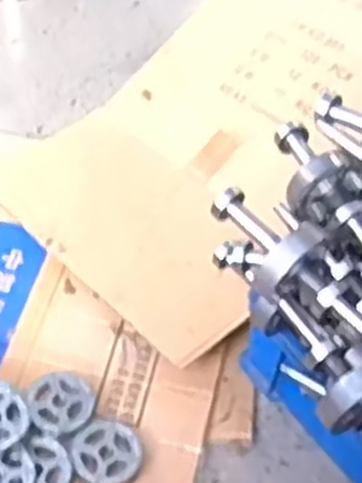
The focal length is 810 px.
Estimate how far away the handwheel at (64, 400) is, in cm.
94.8
